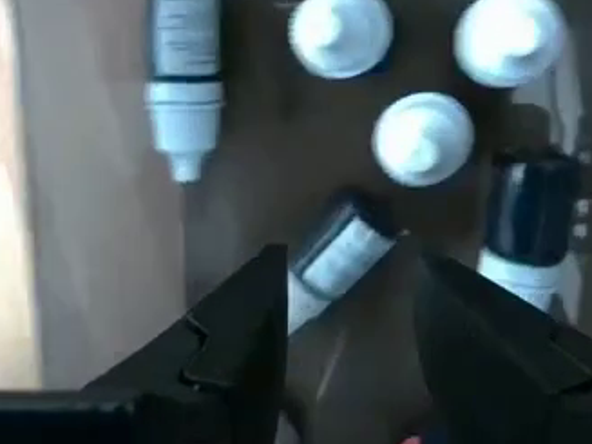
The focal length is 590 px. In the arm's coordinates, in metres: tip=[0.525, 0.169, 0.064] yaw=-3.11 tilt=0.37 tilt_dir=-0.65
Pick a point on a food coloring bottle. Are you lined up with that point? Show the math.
Food coloring bottle: pixel (334, 249)
Where the gripper would land: (388, 243)
Offset right in the picture ≈ -0.012 m
Offset up in the picture ≈ -0.002 m
Picture right, in the arm's axes = (cos(yaw), sin(yaw)) = (cos(-3.11), sin(-3.11)) = (-1.000, -0.032)
Picture up, in the arm's axes = (-sin(yaw), cos(yaw)) = (0.032, -1.000)
Move = offset right × picture right + offset up × picture up = -0.012 × (-1.000, -0.032) + (-0.002) × (0.032, -1.000) = (0.012, 0.002) m
Target = tip + move = (0.525, 0.169) + (0.012, 0.002) = (0.537, 0.171) m
Distance to move = √(0.012² + 0.002²) = 0.012 m
Lined up (within 0.02 m)? 0.012 < 0.02, so yes
